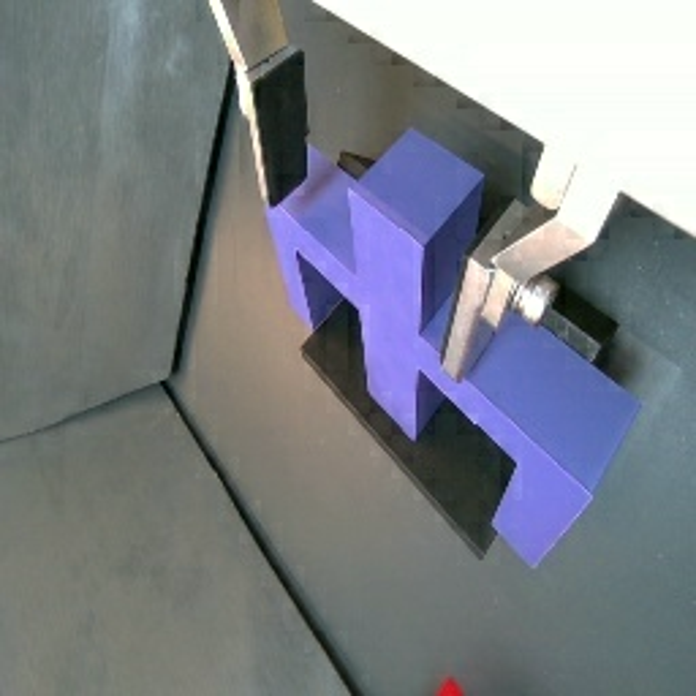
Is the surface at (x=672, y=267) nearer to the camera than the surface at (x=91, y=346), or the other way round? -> The surface at (x=672, y=267) is closer.
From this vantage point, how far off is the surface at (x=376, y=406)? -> The depth is 0.214 meters.
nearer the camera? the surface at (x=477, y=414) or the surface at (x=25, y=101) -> the surface at (x=477, y=414)
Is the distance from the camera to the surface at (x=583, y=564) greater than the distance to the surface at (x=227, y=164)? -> no
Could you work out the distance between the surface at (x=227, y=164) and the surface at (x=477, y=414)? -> 0.247 meters or so.
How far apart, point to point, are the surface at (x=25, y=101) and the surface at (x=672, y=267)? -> 0.385 meters
